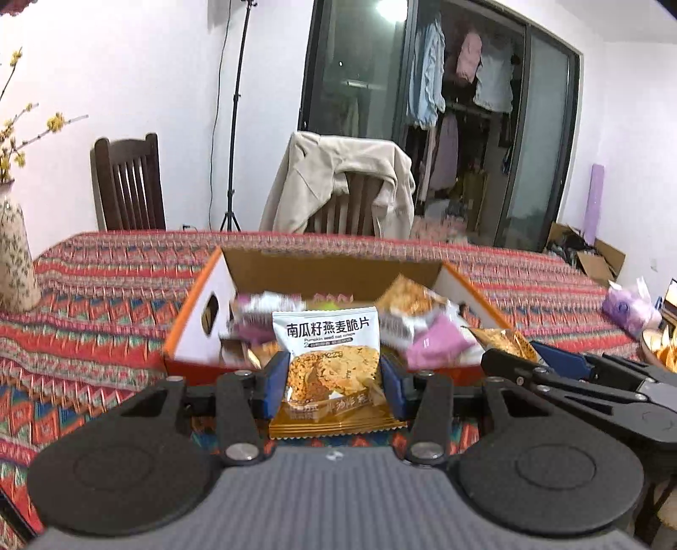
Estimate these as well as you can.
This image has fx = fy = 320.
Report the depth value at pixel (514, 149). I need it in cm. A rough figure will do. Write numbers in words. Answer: Two hundred ten centimetres
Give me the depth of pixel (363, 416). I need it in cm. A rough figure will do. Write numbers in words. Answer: Thirteen centimetres
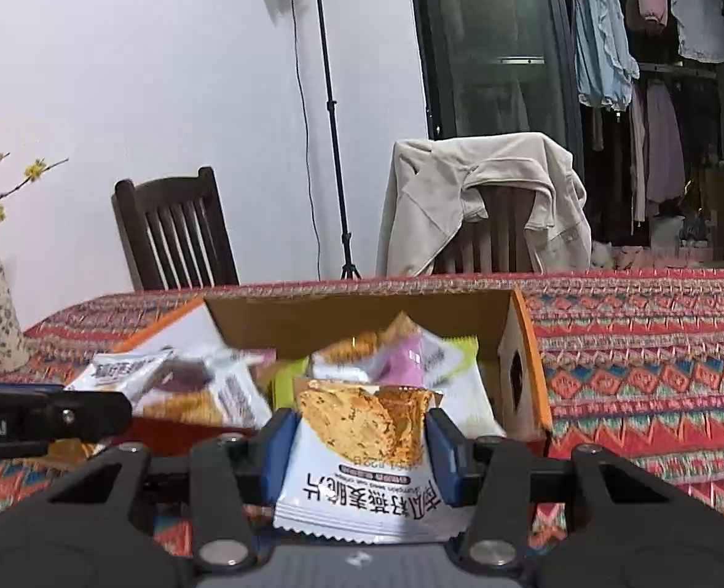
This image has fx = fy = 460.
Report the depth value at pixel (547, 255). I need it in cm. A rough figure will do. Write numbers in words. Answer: One hundred fifteen centimetres
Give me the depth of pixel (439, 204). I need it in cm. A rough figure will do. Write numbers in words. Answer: One hundred nineteen centimetres
